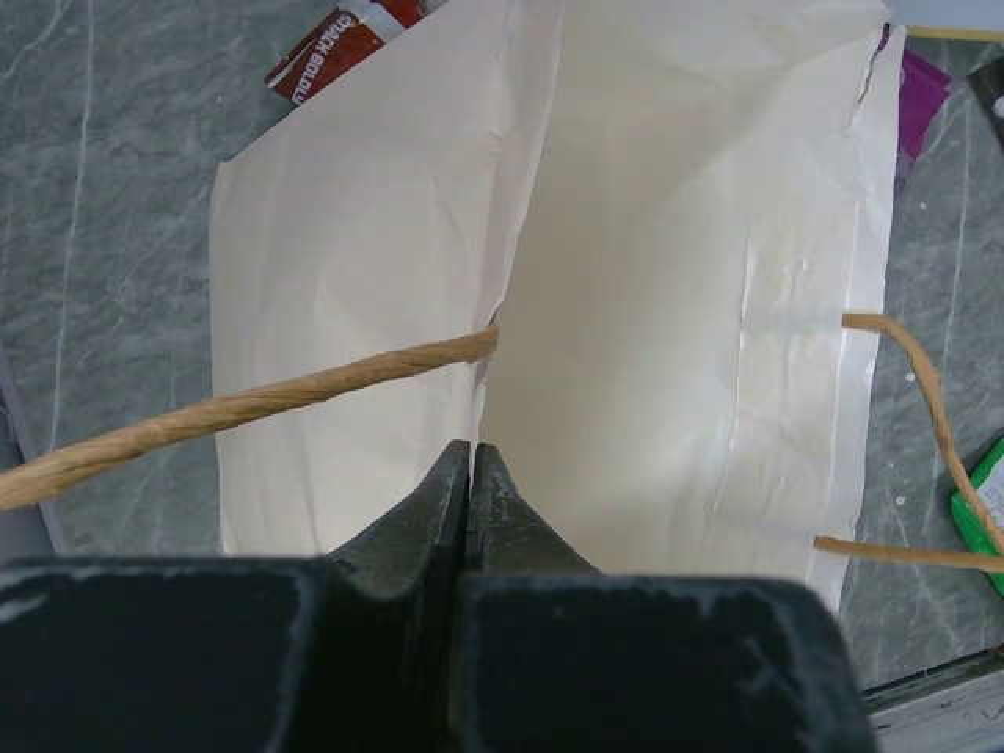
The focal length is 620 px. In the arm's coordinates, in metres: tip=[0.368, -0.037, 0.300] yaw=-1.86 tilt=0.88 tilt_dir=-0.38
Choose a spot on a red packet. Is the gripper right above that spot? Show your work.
Red packet: pixel (356, 27)
Going straight down, the gripper lands at: (465, 410)
Gap right in the picture ≈ -0.071 m
Gap up in the picture ≈ 0.245 m
Picture right, in the arm's axes = (cos(yaw), sin(yaw)) = (cos(-1.86), sin(-1.86)) = (-0.285, -0.958)
Picture up, in the arm's axes = (-sin(yaw), cos(yaw)) = (0.958, -0.285)
Move = gap right · picture right + gap up · picture up = -0.071 · (-0.285, -0.958) + 0.245 · (0.958, -0.285) = (0.255, -0.002) m
New position = tip + move = (0.368, -0.037) + (0.255, -0.002) = (0.623, -0.039) m
Length of the move = √(0.255² + (-0.002)²) = 0.255 m
Lined up (within 0.02 m)? 0.255 ≥ 0.02, so no
